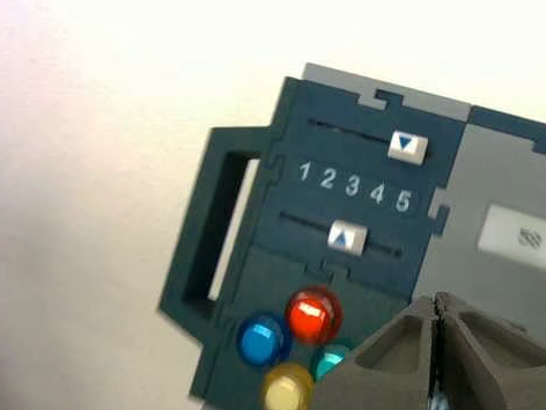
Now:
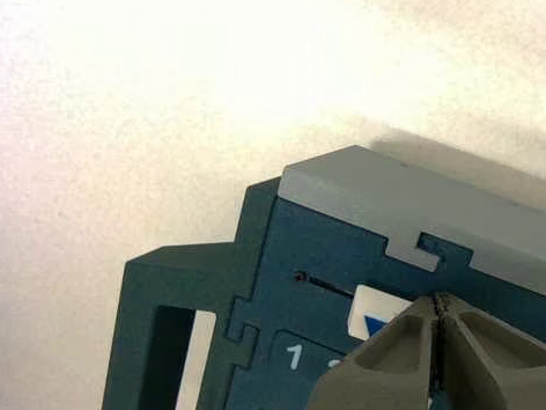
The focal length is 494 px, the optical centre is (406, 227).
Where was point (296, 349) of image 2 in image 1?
[306, 165]
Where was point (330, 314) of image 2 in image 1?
[326, 140]
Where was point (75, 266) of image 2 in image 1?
[151, 206]
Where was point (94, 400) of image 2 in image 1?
[147, 312]
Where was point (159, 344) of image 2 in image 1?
[223, 183]
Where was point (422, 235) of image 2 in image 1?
[377, 91]
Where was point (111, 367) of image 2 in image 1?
[192, 197]
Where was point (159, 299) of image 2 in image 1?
[227, 148]
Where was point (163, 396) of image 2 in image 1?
[218, 231]
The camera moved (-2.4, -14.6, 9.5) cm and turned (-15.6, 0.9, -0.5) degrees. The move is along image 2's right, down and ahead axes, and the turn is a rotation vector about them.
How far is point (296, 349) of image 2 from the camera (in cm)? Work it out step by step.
Match in image 1: (306, 165)
Lens distortion: small
Without the rotation = (306, 165) rotated by (15.6, -0.9, 0.5) degrees = (291, 18)
Parallax in y = 18 - 349 = -331 px
Pixels from centre = 18 - 227 = -209 px
Depth = (focal length · move down - pixels from centre · move ahead) / parallax = (494 · (-14.6) - (-209) · 9.5) / (-331) = (-7212.4 - (-1985.5)) / (-331) = -5226.9 / (-331) = 15.8 cm
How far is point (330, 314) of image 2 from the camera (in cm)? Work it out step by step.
Match in image 1: (326, 140)
Lens distortion: small
Without the rotation = (326, 140) rotated by (15.6, -0.9, 0.5) degrees = (312, -11)
Parallax in y = -11 - 314 = -325 px
Pixels from centre = -11 - 227 = -238 px
Depth = (focal length · move down - pixels from centre · move ahead) / parallax = (494 · (-14.6) - (-238) · 9.5) / (-325) = (-7212.4 - (-2261)) / (-325) = -4951.4 / (-325) = 15.2 cm
